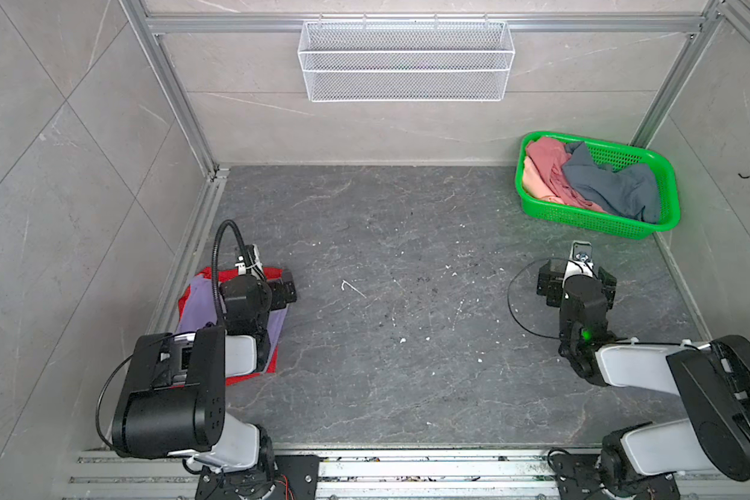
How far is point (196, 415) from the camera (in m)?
0.44
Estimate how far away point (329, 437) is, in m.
0.80
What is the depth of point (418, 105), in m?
1.11
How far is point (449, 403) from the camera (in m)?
0.83
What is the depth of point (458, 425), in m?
0.81
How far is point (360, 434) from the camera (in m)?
0.80
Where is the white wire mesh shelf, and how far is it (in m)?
(331, 65), 0.895 m
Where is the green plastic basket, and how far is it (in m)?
(605, 153), 1.159 m
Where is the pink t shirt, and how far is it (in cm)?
(544, 176), 105.9 cm
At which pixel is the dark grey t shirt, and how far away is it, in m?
(631, 192), 1.080 m
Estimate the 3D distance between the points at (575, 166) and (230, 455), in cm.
94.2
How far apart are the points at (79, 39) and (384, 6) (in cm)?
56.7
